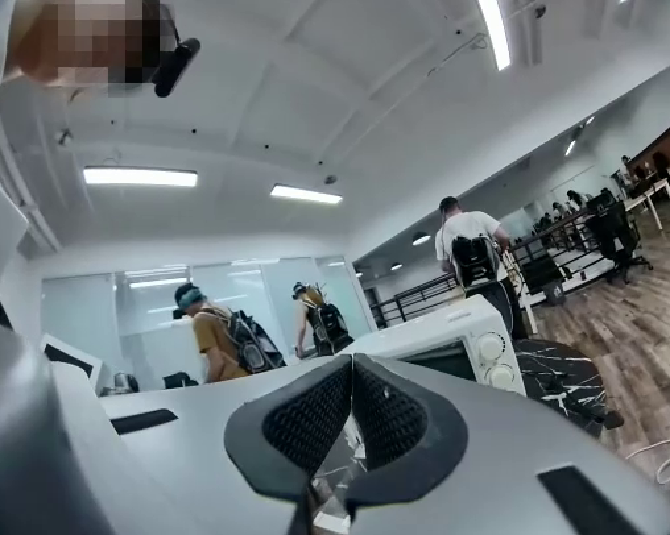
Looking through the camera, the spot at (528,280) is about 2.23 m away.
From the lens, the oven at (475,339) is about 0.28 m away.
The distance from the camera to the spot at (271,219) minus the distance to the spot at (443,157) comes out to 0.99 m.
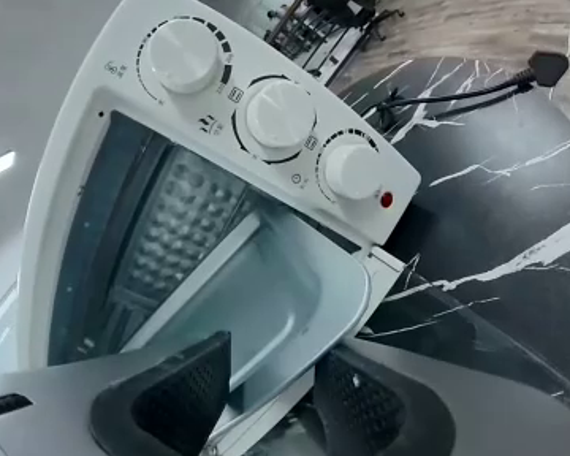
Looking through the camera, the spot at (116,132) is about 0.13 m away.
From the lens, the white toaster oven at (246,116) is about 0.13 m away.
The distance from the camera to the spot at (426,30) minus the distance to the spot at (461,222) comes out to 1.28 m.
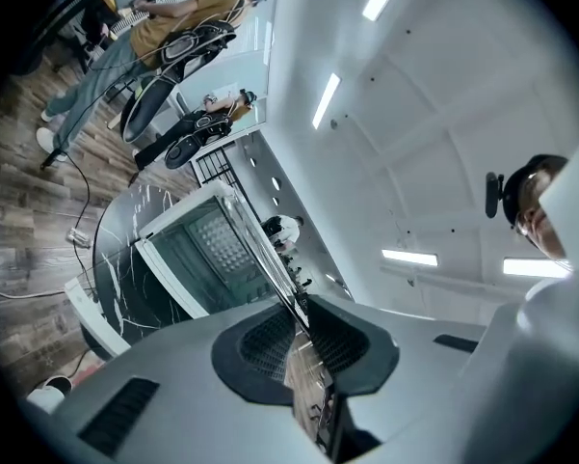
Looking through the camera, the spot at (399,286) is about 3.54 m away.
From the lens, the spot at (176,182) is about 2.09 m away.
The distance from the camera to the spot at (273,345) minus the distance to the spot at (375,344) comes out to 0.04 m.
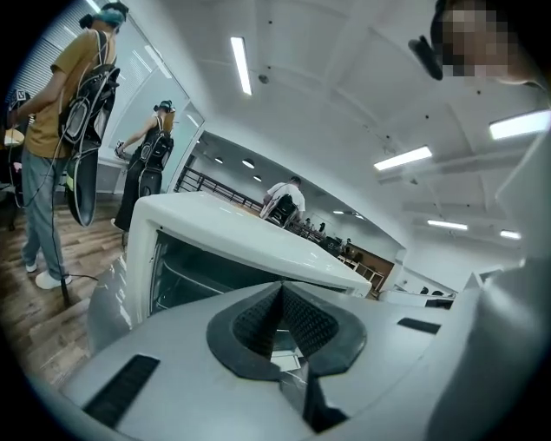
Looking through the camera, the spot at (300,150) is about 3.16 m away.
From the lens, the rack at (193,275) is about 0.16 m away.
The distance from the camera to the spot at (363,194) minus the distance to the spot at (178,130) comes out to 1.10 m.
